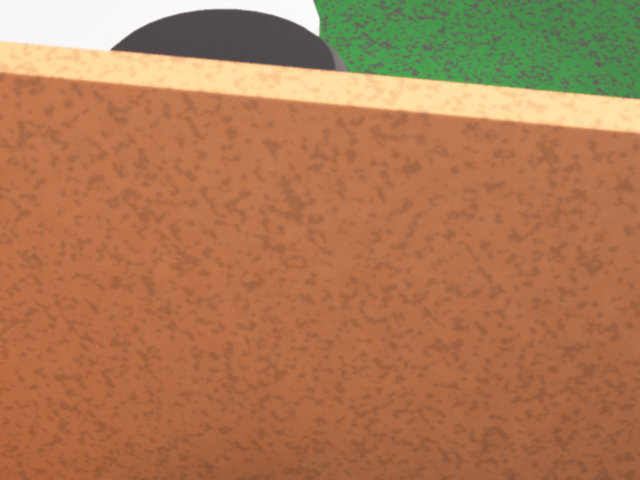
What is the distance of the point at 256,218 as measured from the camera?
23.6 centimetres

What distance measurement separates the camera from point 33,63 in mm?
223

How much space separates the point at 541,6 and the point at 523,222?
2.328 metres

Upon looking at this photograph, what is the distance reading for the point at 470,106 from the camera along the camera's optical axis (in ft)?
0.707

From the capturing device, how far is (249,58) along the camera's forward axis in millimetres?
337

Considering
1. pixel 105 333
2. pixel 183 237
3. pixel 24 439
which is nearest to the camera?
pixel 183 237

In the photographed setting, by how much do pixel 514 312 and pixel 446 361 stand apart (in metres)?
0.021

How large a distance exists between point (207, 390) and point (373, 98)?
9.1cm

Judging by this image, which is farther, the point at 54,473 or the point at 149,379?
the point at 54,473

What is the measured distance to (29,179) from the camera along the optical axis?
238 mm

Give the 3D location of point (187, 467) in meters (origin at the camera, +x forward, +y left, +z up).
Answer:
(0.293, 0.033, -0.057)

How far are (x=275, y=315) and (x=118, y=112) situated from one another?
0.192ft

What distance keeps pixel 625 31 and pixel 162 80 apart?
90.74 inches

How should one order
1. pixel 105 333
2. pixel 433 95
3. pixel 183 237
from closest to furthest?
pixel 433 95, pixel 183 237, pixel 105 333

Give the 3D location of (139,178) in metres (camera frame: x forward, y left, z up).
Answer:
(0.233, 0.036, 0.012)

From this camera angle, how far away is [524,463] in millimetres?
275

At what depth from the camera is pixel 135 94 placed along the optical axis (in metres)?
0.220

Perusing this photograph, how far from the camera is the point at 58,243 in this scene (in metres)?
0.248

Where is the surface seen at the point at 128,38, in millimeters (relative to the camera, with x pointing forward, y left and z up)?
(344, 56, 59)

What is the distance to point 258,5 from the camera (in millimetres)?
1534

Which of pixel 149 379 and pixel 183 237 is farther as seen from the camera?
pixel 149 379

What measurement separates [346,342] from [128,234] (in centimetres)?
5.3

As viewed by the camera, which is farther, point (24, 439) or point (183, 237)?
point (24, 439)
